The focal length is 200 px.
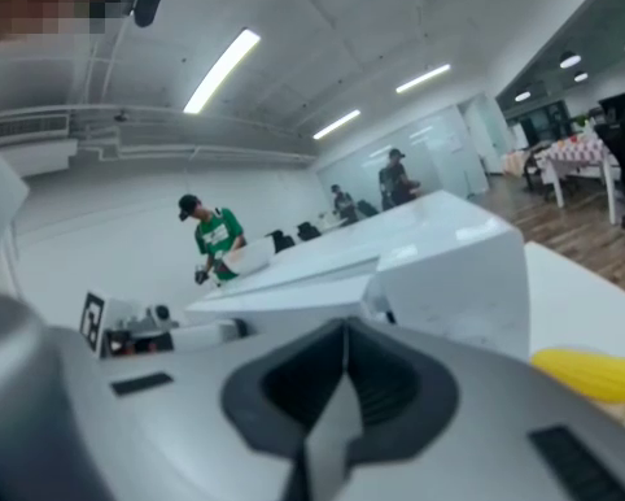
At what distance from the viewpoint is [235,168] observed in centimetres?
380.7

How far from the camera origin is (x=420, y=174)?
414.6 centimetres

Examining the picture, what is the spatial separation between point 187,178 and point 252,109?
6.750 feet

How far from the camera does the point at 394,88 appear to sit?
360.3 centimetres

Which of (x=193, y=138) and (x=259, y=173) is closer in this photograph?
(x=193, y=138)

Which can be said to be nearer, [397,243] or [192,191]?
[397,243]

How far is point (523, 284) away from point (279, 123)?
5769 millimetres

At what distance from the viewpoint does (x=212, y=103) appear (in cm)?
285.8

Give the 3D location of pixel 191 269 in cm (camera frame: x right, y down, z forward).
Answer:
(-177.4, 30.5, 272.4)

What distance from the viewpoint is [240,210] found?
3.658 metres

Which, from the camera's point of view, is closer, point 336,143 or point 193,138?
point 193,138

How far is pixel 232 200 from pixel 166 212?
48.68 inches

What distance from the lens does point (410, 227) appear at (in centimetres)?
18.7

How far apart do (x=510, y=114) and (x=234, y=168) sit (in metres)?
7.149

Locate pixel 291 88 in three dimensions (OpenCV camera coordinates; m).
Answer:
(-0.571, -3.339, 3.307)

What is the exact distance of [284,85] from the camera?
122.63 inches

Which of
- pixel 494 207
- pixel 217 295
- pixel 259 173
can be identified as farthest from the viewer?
pixel 259 173

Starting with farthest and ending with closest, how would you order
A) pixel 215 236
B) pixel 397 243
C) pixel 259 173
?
pixel 259 173, pixel 215 236, pixel 397 243

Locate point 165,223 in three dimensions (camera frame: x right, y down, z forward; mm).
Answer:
(-2166, -325, 2577)

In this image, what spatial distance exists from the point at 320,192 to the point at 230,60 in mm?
4881

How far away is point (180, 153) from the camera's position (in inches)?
100.00

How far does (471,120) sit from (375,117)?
101.81 inches

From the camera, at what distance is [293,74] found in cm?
286.4
